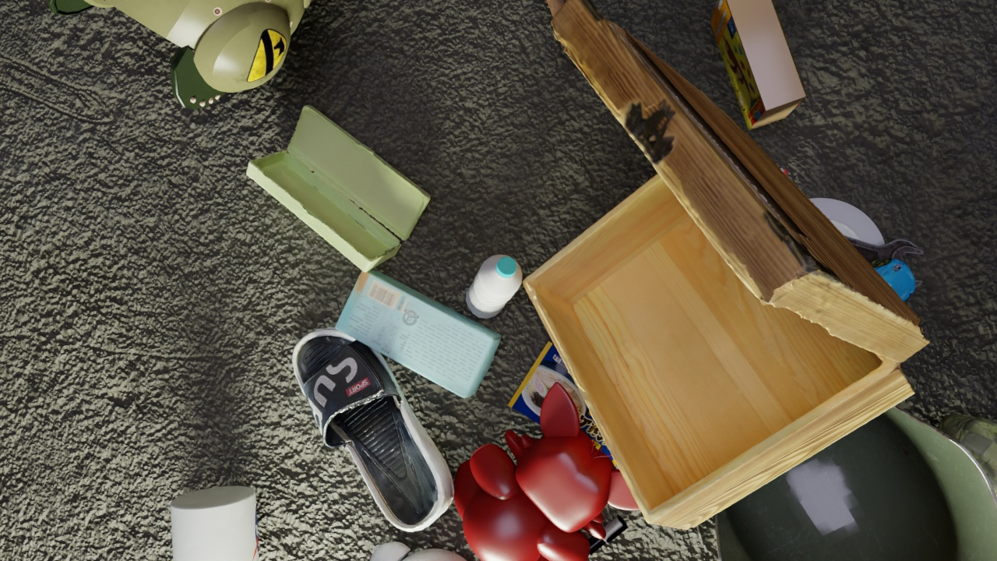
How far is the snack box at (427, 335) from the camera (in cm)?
80.4
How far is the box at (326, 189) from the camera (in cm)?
80.5
